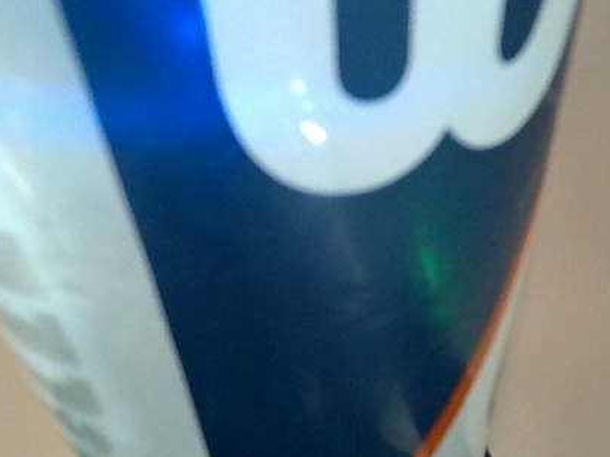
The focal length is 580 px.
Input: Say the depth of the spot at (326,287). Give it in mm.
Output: It's roughly 75 mm from the lens.
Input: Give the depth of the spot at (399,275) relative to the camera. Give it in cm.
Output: The camera is 11.4 cm from the spot at (399,275).
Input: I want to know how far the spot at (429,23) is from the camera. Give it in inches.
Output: Maybe 4.6 in.
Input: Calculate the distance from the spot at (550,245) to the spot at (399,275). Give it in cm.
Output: The distance is about 14.5 cm.
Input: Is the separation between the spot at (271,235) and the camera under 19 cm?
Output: yes
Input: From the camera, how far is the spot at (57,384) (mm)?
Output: About 73 mm from the camera.
